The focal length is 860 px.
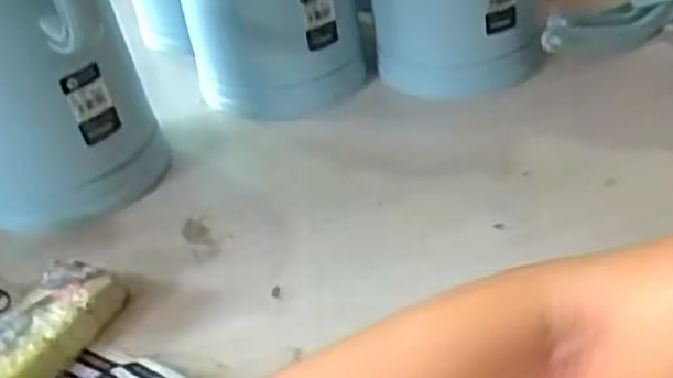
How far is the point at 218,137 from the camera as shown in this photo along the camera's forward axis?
778 millimetres

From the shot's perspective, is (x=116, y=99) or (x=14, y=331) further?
(x=116, y=99)

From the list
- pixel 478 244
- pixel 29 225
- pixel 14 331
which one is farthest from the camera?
pixel 29 225

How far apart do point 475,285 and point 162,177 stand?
0.40 meters

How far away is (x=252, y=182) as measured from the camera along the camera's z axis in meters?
0.72

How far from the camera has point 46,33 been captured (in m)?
0.64

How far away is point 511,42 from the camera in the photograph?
779mm

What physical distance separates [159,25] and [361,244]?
422 millimetres

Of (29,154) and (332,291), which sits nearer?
(332,291)

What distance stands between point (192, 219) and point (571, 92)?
342 millimetres

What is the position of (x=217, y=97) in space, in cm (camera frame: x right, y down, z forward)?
(-10.1, -7.8, 78.5)

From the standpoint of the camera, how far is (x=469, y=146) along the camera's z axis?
2.367 feet

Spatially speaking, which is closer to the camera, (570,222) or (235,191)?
(570,222)

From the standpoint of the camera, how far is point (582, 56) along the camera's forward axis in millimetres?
782

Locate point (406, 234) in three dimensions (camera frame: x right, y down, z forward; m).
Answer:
(0.053, 0.034, 0.639)

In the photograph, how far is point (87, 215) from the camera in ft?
2.30

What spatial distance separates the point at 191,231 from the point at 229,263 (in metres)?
0.06

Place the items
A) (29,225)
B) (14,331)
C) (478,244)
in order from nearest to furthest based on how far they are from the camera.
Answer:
(14,331), (478,244), (29,225)

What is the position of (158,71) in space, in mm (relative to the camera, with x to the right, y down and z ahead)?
(-182, -120, 945)

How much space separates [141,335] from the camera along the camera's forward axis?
574 millimetres

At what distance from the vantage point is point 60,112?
669mm

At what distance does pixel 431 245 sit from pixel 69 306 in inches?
9.66

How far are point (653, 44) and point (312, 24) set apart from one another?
328mm
